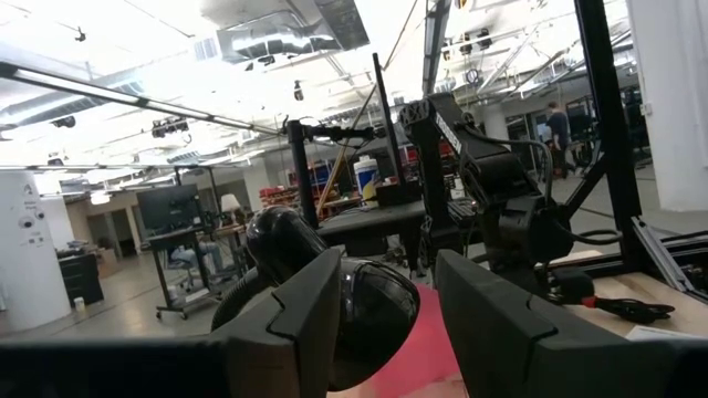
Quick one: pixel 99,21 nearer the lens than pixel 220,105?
yes

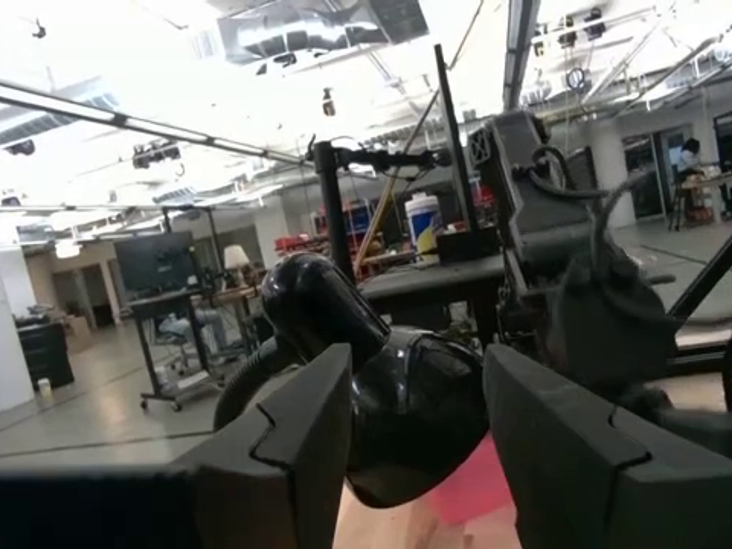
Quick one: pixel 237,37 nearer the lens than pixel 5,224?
yes

